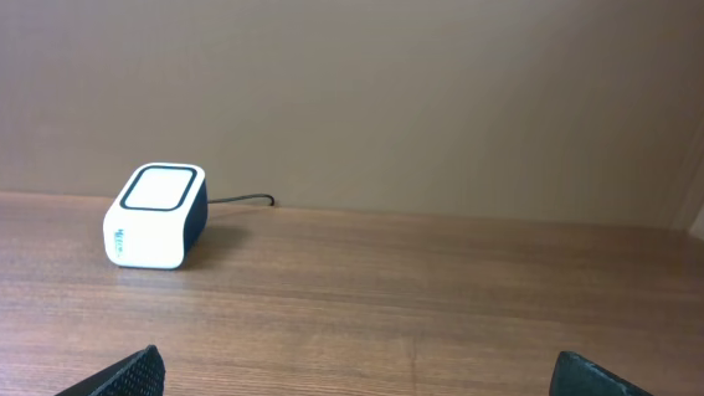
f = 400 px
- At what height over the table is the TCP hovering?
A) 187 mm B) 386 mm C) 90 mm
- A
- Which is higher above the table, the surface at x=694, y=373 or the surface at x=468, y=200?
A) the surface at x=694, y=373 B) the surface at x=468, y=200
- B
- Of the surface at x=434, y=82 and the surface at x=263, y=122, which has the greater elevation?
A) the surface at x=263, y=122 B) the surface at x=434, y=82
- B
